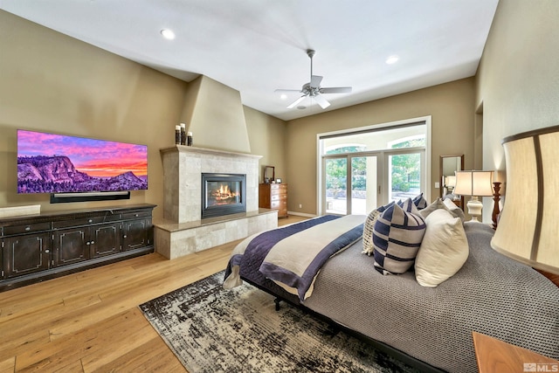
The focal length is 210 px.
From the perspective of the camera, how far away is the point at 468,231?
1.73m

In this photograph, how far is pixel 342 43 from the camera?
120 inches

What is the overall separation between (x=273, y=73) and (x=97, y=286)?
4109 millimetres

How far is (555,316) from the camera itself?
95 cm

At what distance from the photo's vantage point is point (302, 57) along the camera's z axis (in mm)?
3400

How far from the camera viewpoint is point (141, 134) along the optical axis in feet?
12.2

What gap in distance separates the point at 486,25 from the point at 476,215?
2.42 metres

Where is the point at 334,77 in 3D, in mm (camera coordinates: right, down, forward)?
(1047, -2094, 4055)

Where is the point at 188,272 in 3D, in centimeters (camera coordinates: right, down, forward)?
(-122, 115, 283)

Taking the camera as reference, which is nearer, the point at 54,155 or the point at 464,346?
the point at 464,346

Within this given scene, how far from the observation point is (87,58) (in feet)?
10.3

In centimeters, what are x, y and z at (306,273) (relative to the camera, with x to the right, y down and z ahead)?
(20, 66, 160)

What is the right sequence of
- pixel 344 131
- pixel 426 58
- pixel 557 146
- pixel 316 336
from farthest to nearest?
1. pixel 344 131
2. pixel 426 58
3. pixel 316 336
4. pixel 557 146

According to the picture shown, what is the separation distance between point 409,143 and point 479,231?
3935 mm

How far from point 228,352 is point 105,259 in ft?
8.42

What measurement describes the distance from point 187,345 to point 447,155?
208 inches

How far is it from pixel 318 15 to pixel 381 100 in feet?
10.7

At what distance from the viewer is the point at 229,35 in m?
2.90

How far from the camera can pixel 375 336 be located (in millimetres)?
1321

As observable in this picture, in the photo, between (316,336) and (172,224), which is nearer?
(316,336)

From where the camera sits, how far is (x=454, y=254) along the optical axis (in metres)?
1.22

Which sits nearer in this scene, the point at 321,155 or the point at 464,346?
the point at 464,346

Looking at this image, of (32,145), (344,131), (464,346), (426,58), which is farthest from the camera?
(344,131)
